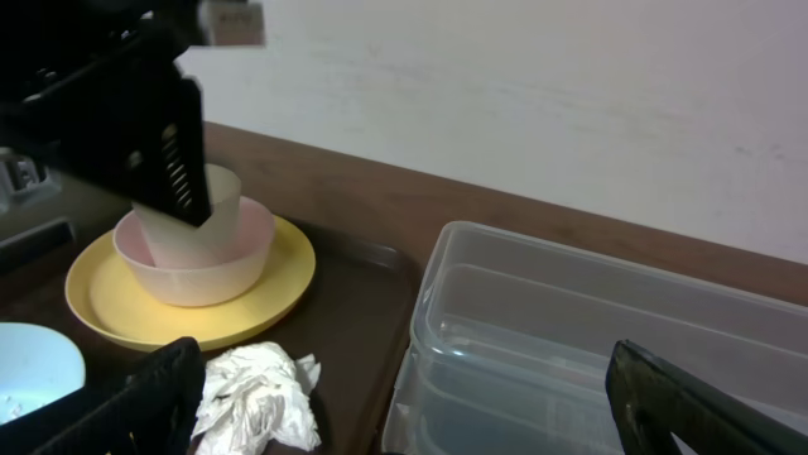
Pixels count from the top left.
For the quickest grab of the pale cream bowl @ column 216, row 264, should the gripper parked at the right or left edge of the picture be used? Left.
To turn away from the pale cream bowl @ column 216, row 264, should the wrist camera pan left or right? Right.
